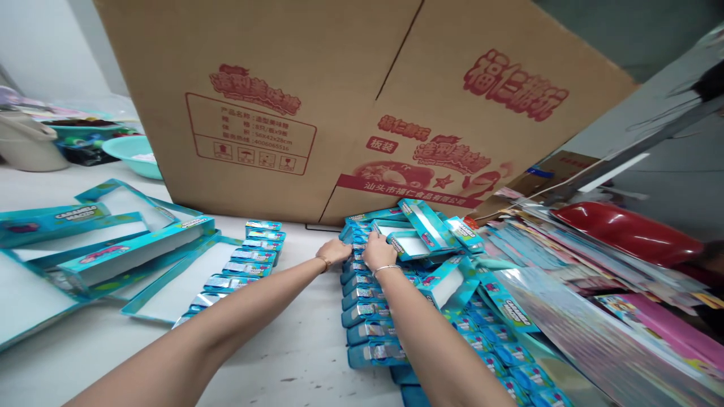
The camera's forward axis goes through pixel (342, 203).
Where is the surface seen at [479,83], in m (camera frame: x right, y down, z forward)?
(0.263, -0.305, 0.338)

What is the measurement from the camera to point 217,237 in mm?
456

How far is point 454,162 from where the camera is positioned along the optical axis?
0.486 metres

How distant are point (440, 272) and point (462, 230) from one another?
0.136 metres

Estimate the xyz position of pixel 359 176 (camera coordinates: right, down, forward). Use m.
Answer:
(0.046, -0.096, 0.484)

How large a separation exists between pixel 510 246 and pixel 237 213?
0.997 meters

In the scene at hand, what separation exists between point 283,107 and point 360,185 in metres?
0.299

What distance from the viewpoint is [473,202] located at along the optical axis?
0.637 m

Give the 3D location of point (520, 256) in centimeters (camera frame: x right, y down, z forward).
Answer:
(64.7, 25.8, 64.0)

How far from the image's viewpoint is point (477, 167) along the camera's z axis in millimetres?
510

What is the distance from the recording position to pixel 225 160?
413mm

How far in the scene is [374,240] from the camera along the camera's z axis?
16.87 inches

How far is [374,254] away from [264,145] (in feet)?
1.333

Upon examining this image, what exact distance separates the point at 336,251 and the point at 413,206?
1.166ft

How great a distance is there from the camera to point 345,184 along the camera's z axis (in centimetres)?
50.4

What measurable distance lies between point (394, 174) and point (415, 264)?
1.084ft

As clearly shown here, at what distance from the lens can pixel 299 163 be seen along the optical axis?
43.5 cm

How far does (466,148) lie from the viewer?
45.6 centimetres
